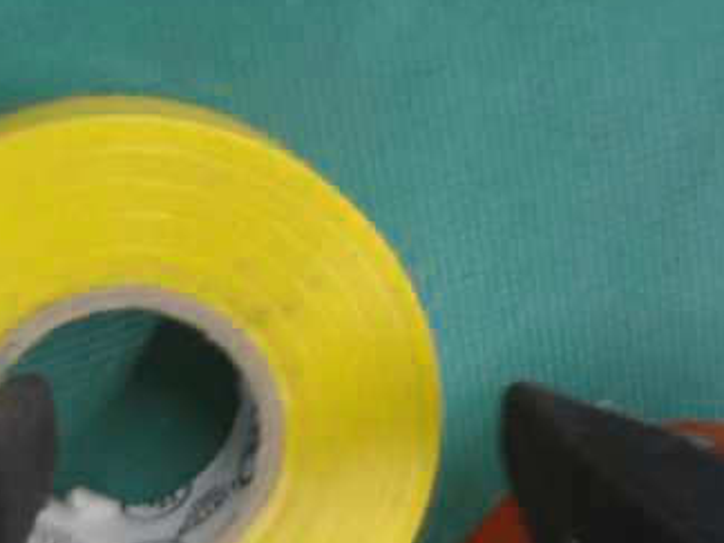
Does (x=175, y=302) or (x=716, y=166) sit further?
(x=716, y=166)

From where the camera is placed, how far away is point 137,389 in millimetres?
175

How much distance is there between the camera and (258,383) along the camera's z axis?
0.159m

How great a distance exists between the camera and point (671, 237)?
0.187m

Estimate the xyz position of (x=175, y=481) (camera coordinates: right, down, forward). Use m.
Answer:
(-0.023, 0.026, 0.177)

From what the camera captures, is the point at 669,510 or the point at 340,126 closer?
the point at 669,510

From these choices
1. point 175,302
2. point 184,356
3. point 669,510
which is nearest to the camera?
point 669,510

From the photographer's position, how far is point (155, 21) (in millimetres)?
165

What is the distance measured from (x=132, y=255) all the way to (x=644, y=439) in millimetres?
57

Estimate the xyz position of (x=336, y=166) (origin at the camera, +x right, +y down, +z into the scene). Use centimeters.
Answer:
(-0.3, -1.3, 17.4)

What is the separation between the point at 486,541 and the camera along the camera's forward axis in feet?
0.613

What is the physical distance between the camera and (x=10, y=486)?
0.148 m

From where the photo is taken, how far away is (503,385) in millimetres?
186

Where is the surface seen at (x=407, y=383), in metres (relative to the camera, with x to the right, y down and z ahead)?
(0.005, 0.013, 0.162)

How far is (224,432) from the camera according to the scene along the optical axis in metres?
0.178

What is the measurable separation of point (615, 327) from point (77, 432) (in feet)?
0.232

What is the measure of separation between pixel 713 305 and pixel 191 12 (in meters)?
0.078

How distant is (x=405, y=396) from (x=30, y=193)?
0.158 feet

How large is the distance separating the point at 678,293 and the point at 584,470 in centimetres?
6.7

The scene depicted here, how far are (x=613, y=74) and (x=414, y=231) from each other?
31 mm

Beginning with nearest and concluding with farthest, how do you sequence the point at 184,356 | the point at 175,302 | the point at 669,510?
1. the point at 669,510
2. the point at 175,302
3. the point at 184,356

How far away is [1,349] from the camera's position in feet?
0.494

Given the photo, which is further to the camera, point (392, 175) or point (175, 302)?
point (392, 175)
